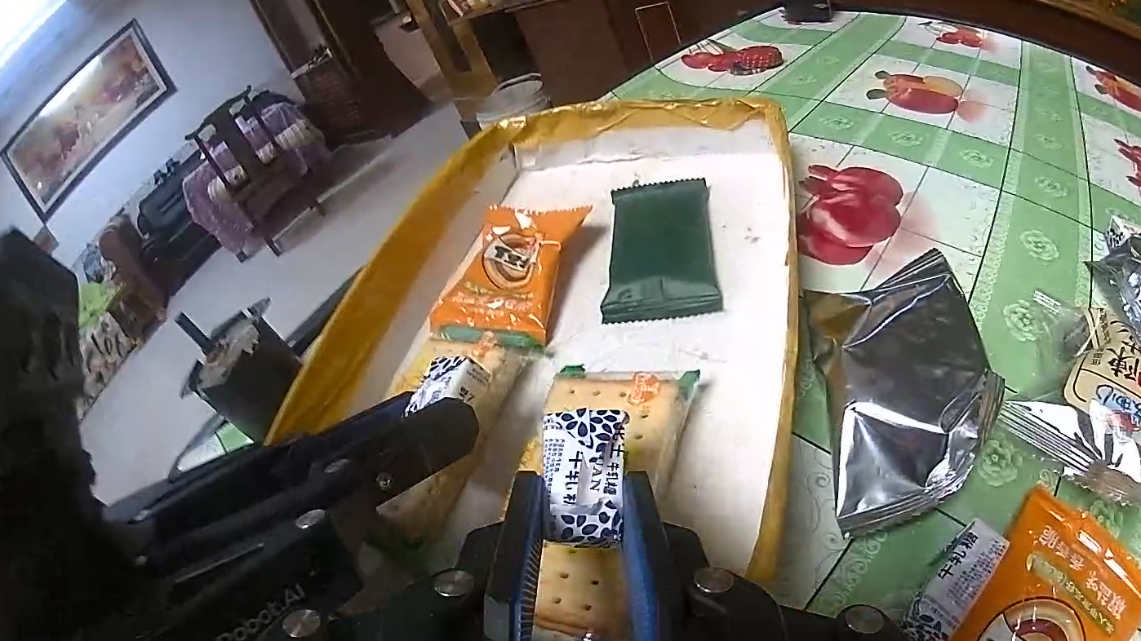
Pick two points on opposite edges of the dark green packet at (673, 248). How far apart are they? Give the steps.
Actual span ~ 4.7 cm
Opposite edges: (611, 256), (711, 244)
Apparent span = sqrt((711 - 611)**2 + (256 - 244)**2) = 101 px
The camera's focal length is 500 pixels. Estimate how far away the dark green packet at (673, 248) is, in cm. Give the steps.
Depth = focal length * actual span / apparent span = 500 * 4.7 / 101 = 23.3 cm
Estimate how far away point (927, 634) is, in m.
0.09
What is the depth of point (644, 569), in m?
0.08
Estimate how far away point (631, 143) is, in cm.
29.0
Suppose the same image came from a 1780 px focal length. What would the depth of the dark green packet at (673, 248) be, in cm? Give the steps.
Depth = focal length * actual span / apparent span = 1780 * 4.7 / 101 = 82.8 cm
